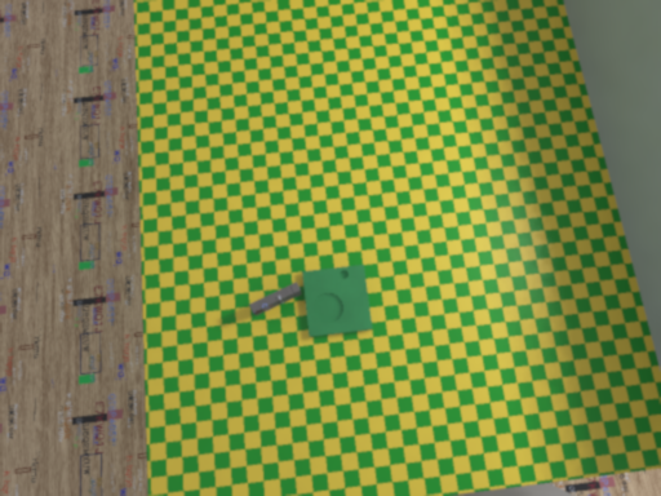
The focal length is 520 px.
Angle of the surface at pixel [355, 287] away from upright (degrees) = 90°
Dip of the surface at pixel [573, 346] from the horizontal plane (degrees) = 0°
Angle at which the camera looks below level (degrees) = 76°
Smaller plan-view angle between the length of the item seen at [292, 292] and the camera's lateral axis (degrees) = 26°
